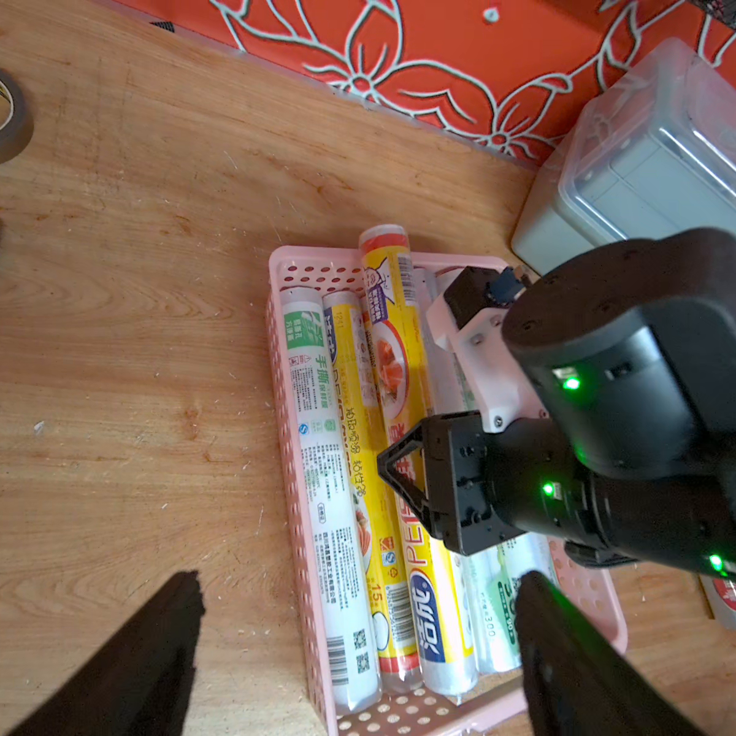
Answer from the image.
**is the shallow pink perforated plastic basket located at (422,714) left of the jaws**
No

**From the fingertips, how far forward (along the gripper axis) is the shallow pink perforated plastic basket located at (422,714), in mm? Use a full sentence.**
The along-axis distance from the fingertips to the shallow pink perforated plastic basket located at (422,714) works out to 84mm.

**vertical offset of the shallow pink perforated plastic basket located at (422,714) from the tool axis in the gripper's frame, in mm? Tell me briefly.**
Go 240mm down.

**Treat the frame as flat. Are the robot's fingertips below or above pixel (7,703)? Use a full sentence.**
The robot's fingertips appear above pixel (7,703) in the frame.

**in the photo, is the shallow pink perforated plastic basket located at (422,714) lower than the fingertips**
Yes.

